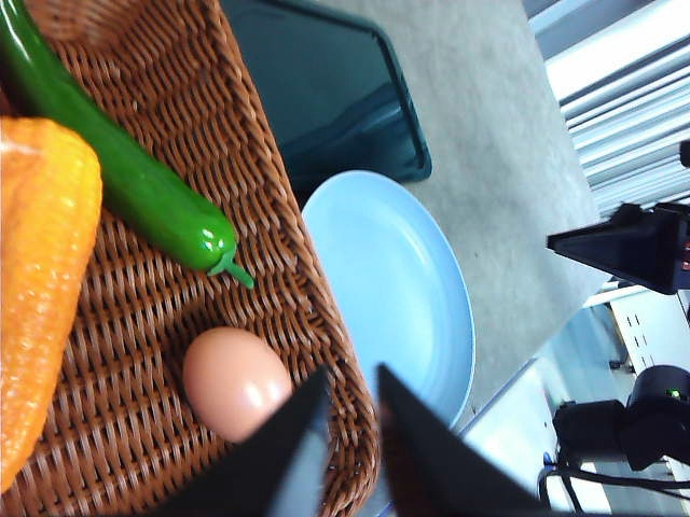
Operator: Work out how far the black tray at (323, 86) is from the camera's viewpoint.
Robot: approximately 0.399 m
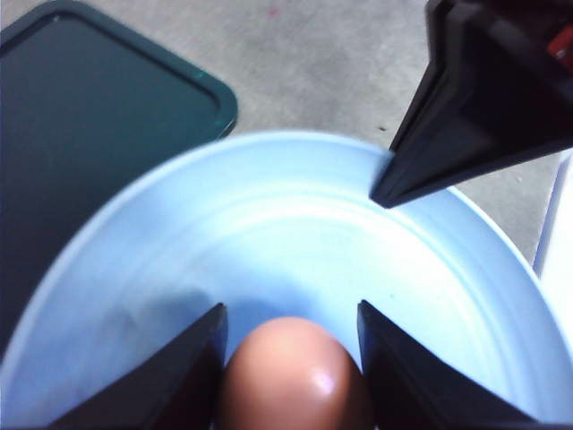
Operator: Work out how far the flat black rectangular tray at (89, 152) is from the camera's viewpoint.
Robot: approximately 0.249 m
